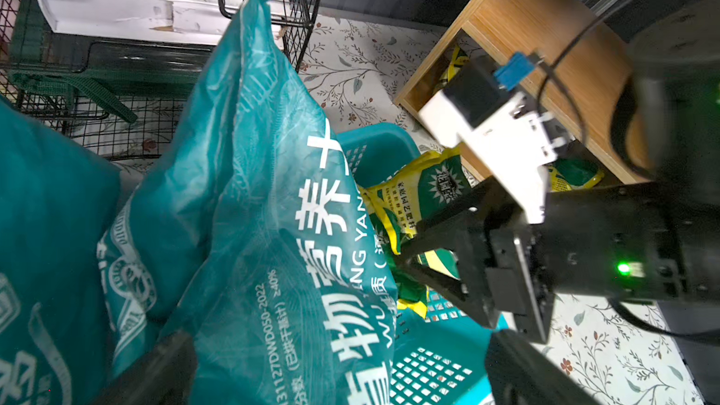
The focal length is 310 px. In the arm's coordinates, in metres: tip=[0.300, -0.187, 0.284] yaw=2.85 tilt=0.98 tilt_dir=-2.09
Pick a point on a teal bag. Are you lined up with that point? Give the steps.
Teal bag: at (242, 255)
Where the gripper would land if lowered straight down: (305, 344)
Offset right in the picture ≈ -0.029 m
Offset up in the picture ≈ 0.035 m
Picture right, in the arm's axes = (cos(yaw), sin(yaw)) = (cos(2.85), sin(2.85)) = (-0.958, 0.287)
Picture up, in the arm's axes = (-sin(yaw), cos(yaw)) = (-0.287, -0.958)
Move = offset right × picture right + offset up × picture up = -0.029 × (-0.958, 0.287) + 0.035 × (-0.287, -0.958) = (0.018, -0.042) m
Goal = tip + move = (0.300, -0.187) + (0.018, -0.042) = (0.318, -0.229) m
Length of the move = √(0.018² + (-0.042)²) = 0.046 m
Lined up (within 0.02 m)? 0.046 ≥ 0.02, so no
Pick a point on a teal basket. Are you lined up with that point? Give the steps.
Teal basket: at (440, 381)
Where the gripper would land if lowered straight down: (305, 344)
Offset right in the picture ≈ 0.170 m
Offset up in the picture ≈ -0.031 m
Picture right, in the arm's axes = (cos(yaw), sin(yaw)) = (cos(2.85), sin(2.85)) = (-0.958, 0.287)
Picture up, in the arm's axes = (-sin(yaw), cos(yaw)) = (-0.287, -0.958)
Move = offset right × picture right + offset up × picture up = 0.170 × (-0.958, 0.287) + (-0.031) × (-0.287, -0.958) = (-0.154, 0.078) m
Goal = tip + move = (0.300, -0.187) + (-0.154, 0.078) = (0.146, -0.109) m
Length of the move = √((-0.154)² + 0.078²) = 0.173 m
Lined up (within 0.02 m)? 0.173 ≥ 0.02, so no
